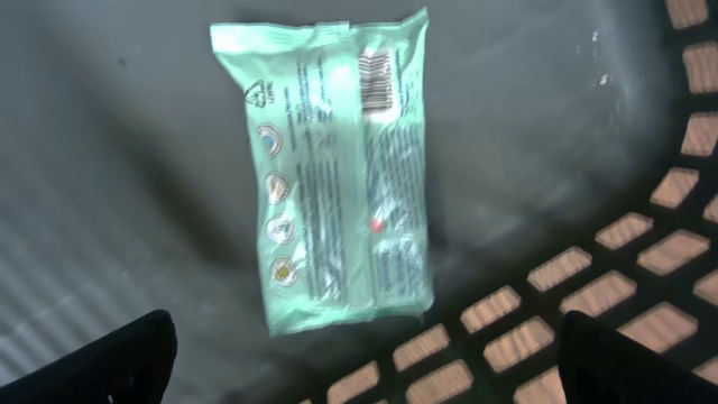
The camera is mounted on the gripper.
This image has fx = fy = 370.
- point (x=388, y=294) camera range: 16 cm.
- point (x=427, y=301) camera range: 17 cm.
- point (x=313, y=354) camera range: 19 cm.
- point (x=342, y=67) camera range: 14 cm.
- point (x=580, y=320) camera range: 8 cm.
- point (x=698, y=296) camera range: 13 cm.
